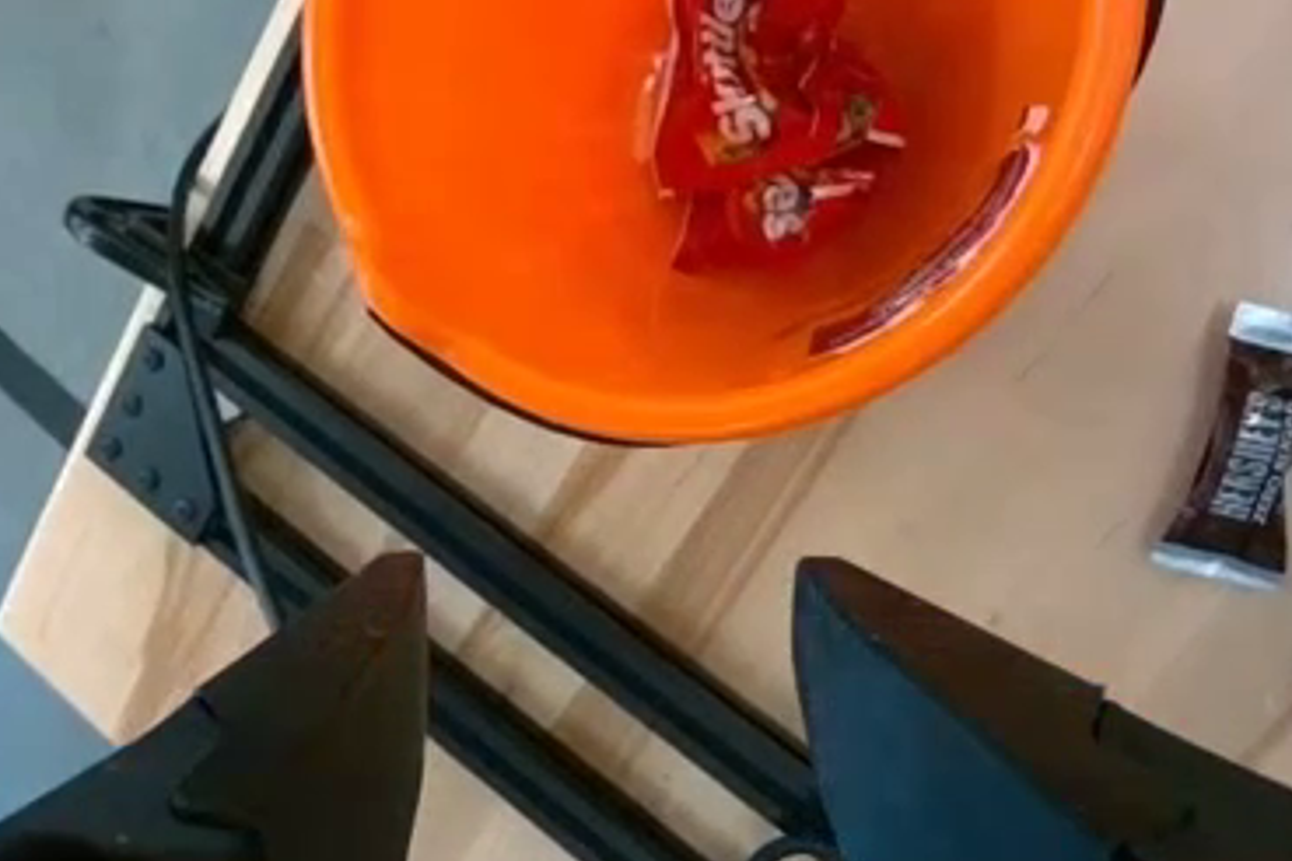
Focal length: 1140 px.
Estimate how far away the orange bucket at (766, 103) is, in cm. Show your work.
Real size ≈ 16.1 cm
Edge pixels: (313, 103), (1122, 103)
Apparent size = 1122 - 313 = 809 px
Depth = focal length * real size / apparent size = 1140 * 16.1 / 809 = 22.7 cm
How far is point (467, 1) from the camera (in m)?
0.281
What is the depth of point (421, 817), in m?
0.414
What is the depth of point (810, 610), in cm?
10.2
